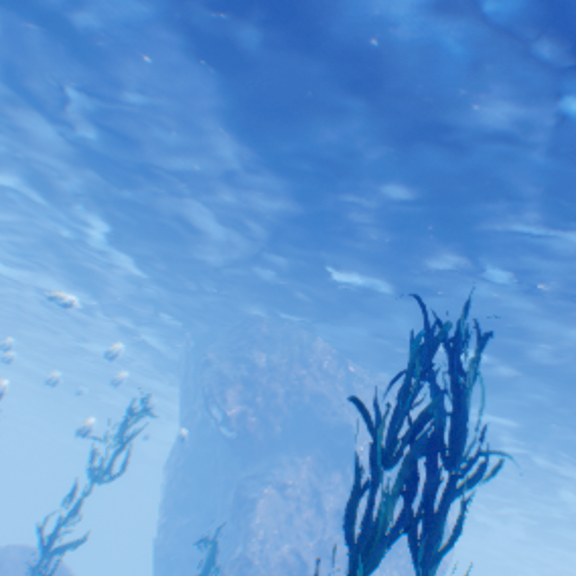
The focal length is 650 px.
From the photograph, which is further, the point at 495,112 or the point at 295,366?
the point at 295,366

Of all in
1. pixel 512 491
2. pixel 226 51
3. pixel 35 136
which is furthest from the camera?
pixel 512 491

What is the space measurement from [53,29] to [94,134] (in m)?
3.11

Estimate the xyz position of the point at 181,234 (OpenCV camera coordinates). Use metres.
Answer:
(-2.79, -1.46, 19.16)

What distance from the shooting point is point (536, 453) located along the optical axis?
2612 cm

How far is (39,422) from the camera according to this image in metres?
69.3

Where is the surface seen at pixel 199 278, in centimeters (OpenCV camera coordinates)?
(-262, -25, 2162)

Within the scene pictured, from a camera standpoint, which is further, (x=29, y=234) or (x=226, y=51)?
(x=29, y=234)

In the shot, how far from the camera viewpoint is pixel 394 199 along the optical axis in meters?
13.9

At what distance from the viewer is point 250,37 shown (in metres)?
11.4

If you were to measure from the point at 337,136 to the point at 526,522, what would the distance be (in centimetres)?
3564

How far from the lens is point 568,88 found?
376 inches

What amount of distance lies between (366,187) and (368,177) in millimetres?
377

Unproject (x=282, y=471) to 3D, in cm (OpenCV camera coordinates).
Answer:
(-4, 574, 2032)

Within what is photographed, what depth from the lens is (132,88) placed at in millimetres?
13944

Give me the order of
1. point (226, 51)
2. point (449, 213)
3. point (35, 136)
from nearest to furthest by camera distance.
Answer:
point (226, 51) → point (449, 213) → point (35, 136)

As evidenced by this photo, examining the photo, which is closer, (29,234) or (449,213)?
(449,213)

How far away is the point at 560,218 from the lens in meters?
12.2

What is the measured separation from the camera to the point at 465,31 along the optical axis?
948 cm

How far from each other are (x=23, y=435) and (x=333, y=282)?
76.7 meters

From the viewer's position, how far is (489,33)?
9325 mm

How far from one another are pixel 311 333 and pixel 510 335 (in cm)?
742

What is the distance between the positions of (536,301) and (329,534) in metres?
9.89
